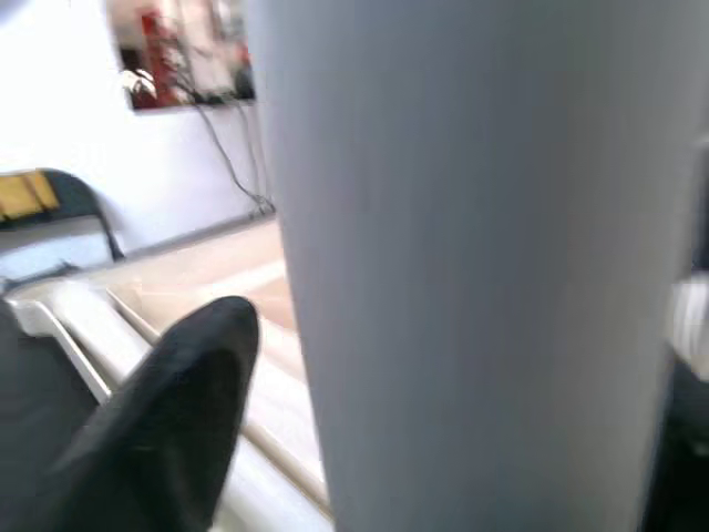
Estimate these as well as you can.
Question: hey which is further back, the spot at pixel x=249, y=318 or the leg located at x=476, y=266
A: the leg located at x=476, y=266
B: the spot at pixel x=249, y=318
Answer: B

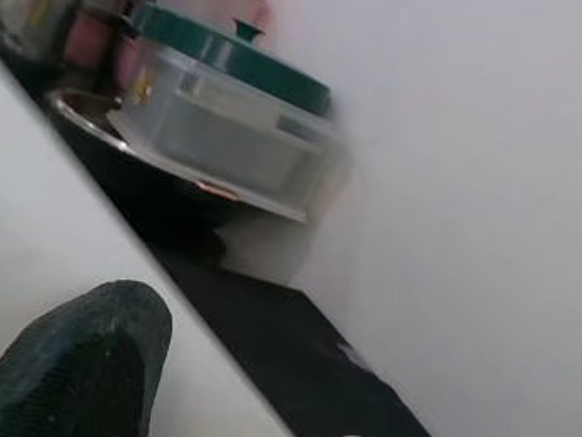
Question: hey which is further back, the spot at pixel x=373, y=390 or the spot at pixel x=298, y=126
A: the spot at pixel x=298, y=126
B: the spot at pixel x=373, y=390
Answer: A

